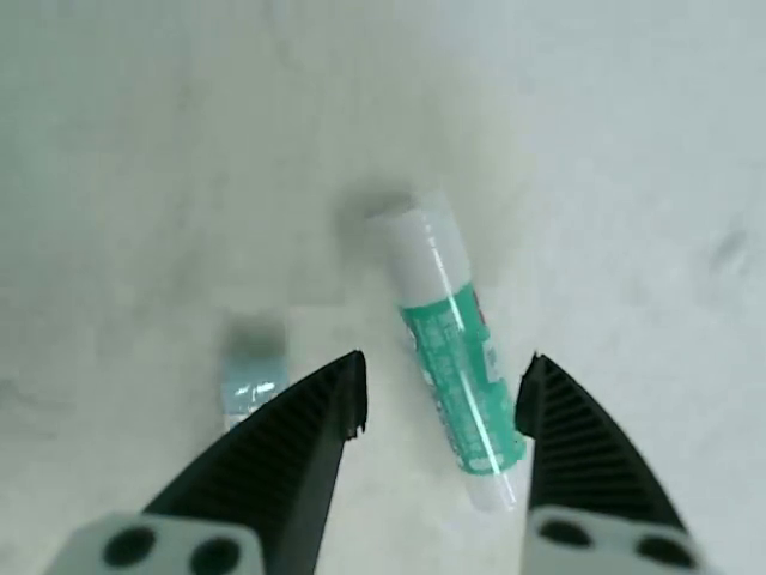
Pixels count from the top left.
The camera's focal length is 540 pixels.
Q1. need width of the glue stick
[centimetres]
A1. 1.9 cm

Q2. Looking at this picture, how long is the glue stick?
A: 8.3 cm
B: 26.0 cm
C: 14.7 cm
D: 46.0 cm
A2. A

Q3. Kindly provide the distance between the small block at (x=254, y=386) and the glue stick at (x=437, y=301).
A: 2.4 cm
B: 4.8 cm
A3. B

